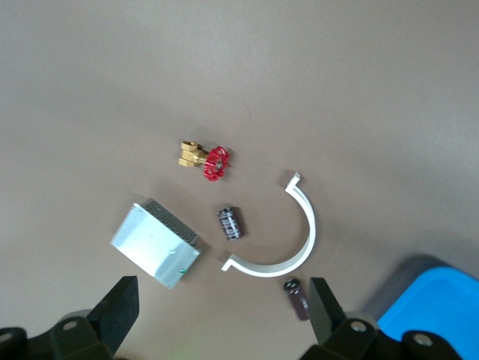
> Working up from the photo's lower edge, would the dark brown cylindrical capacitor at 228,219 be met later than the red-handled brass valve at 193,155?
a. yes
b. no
b
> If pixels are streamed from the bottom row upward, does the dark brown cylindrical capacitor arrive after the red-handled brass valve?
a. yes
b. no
b
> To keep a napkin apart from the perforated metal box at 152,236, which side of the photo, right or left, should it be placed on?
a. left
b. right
b
